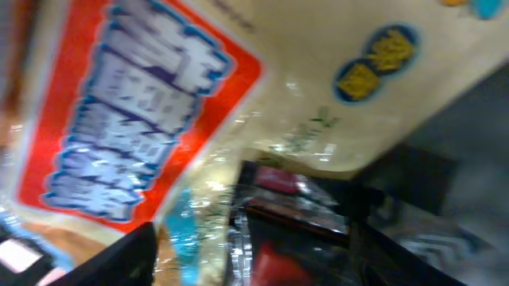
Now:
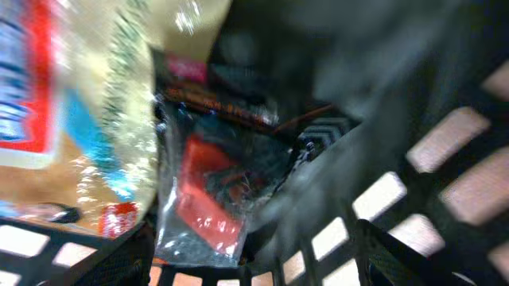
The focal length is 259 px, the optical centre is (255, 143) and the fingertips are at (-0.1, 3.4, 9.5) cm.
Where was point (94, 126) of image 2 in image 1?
[193, 225]
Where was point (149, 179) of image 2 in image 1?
[217, 278]
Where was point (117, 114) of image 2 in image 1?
[218, 217]
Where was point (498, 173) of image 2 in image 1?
out of view
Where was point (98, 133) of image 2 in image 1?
[194, 232]
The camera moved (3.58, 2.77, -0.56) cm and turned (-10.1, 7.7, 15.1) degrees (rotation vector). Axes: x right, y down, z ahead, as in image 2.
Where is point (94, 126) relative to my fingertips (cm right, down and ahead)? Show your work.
In image 1: (193, 225)
Lens distortion: small
With the camera's turn undone = (193, 225) rotated by (10.1, -7.7, -15.1) degrees = (177, 197)
Disparity in x = 177 - 94 = 83 px
Pixels from centre = 177 - 255 = -78 px
Depth = (focal length · move right - pixels from centre · move ahead) / disparity = (259 · 3.58 - (-78) · (-0.56)) / 83 = (927.22 - 43.68) / 83 = 883.54 / 83 = 10.6 cm
Right of the camera = (x - centre x) · depth / focal length = (94 - 255) · 10.6 / 259 = -6.6 cm
Down from the camera = (y - centre y) · depth / focal length = (126 - 143) · 10.6 / 259 = -0.7 cm
Offset = (right, down, depth) - fingertips = (-6.6, -0.7, 10.6) - (-0.1, 3.4, 9.5) = (-6.5, -4.1, 1.1) cm
If I closed now, would that point be between the fingertips? no
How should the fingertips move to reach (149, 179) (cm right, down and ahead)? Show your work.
In image 1: (217, 278)
Lens distortion: small
With the camera's turn undone = (217, 278) rotated by (10.1, -7.7, -15.1) degrees = (214, 236)
Disparity in x = 214 - 149 = 65 px
Pixels from centre = 214 - 255 = -41 px
Depth = (focal length · move right - pixels from centre · move ahead) / disparity = (259 · 3.58 - (-41) · (-0.56)) / 65 = (927.22 - 22.96) / 65 = 904.26 / 65 = 13.9 cm
Right of the camera = (x - centre x) · depth / focal length = (149 - 255) · 13.9 / 259 = -5.7 cm
Down from the camera = (y - centre y) · depth / focal length = (179 - 143) · 13.9 / 259 = 1.9 cm
Offset = (right, down, depth) - fingertips = (-5.7, 1.9, 13.9) - (-0.1, 3.4, 9.5) = (-5.6, -1.5, 4.4) cm
If I closed now, would that point be between the fingertips? no
